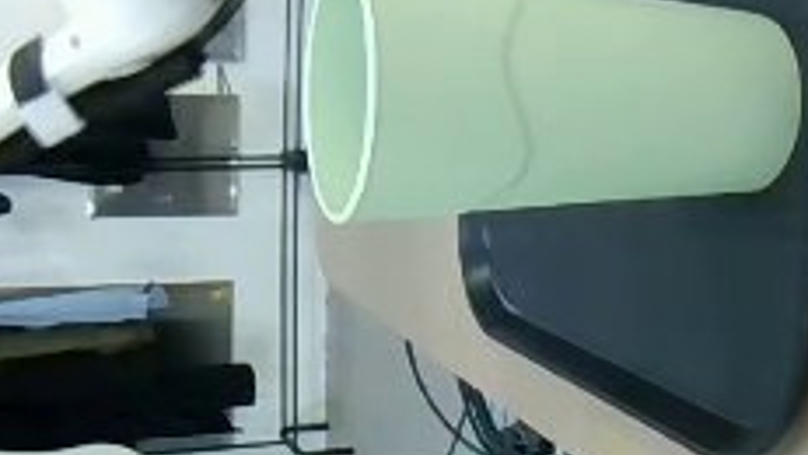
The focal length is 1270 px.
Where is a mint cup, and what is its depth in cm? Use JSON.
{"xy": [466, 92], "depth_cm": 37.4}
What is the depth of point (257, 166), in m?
4.117
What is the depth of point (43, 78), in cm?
72.4
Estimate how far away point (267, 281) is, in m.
4.179
